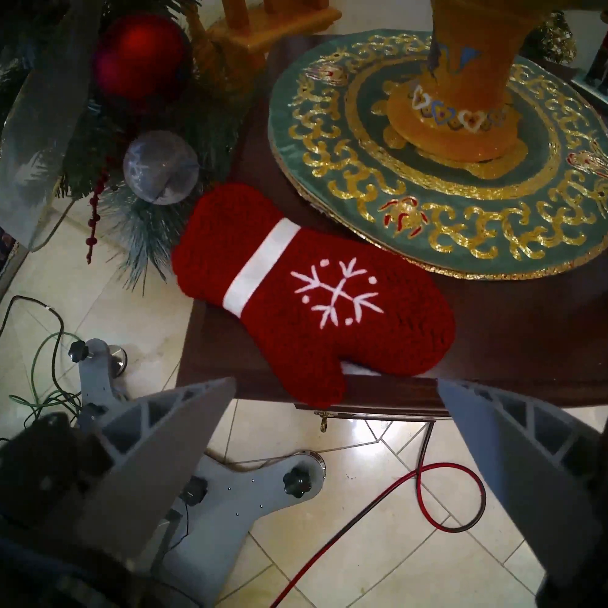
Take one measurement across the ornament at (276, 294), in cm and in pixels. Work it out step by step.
Actual size: about 12.1 cm
Edge pixels: (175, 248), (432, 366)
Apparent size = sqrt((432 - 175)^2 + (366 - 248)^2) = 283 px
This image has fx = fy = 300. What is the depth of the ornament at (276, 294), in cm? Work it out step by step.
Distance = focal length * actual size / apparent size = 300 * 12.1 / 283 = 12.8 cm
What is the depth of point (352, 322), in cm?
11.7
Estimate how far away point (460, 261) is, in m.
0.146
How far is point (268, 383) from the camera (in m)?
0.132
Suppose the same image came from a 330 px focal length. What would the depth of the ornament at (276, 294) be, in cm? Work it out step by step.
Distance = focal length * actual size / apparent size = 330 * 12.1 / 283 = 14.1 cm
